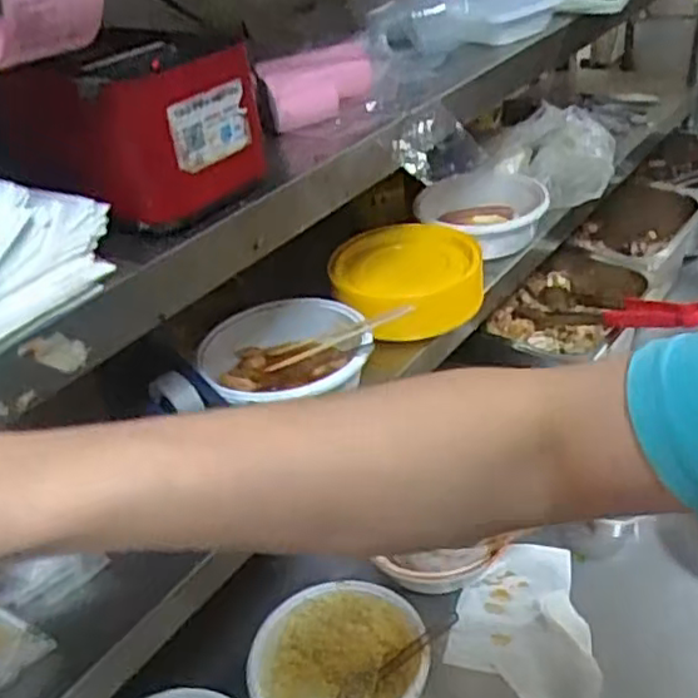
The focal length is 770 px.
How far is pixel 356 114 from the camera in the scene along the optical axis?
27.33 inches

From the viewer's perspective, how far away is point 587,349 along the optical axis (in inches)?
40.26

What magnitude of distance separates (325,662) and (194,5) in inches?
28.69

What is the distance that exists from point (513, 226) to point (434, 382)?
62.3 centimetres

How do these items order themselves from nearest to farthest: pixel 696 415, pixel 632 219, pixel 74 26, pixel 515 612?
pixel 696 415, pixel 74 26, pixel 515 612, pixel 632 219

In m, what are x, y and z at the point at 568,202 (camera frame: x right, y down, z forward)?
(0.299, -0.199, 1.032)

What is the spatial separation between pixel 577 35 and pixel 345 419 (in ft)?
2.541

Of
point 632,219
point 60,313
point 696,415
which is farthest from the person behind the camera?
point 632,219

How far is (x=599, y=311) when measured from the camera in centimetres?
100.3

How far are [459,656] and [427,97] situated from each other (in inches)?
21.83

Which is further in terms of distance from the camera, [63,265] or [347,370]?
[347,370]

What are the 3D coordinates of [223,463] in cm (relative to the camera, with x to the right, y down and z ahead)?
(-4.7, 4.3, 29.5)

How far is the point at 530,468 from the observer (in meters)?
0.334

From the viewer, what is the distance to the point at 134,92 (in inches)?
19.01

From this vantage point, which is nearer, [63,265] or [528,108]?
[63,265]

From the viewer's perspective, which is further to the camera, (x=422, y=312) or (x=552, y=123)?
(x=552, y=123)

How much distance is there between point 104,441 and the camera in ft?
0.972

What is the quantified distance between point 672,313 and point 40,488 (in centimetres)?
78.5

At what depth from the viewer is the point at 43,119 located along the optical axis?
0.528 metres

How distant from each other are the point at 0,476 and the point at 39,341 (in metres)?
0.202

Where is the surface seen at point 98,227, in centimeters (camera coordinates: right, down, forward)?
(-15.4, -7.5, 49.6)

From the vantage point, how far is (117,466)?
0.287m

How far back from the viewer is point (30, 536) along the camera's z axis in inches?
10.61
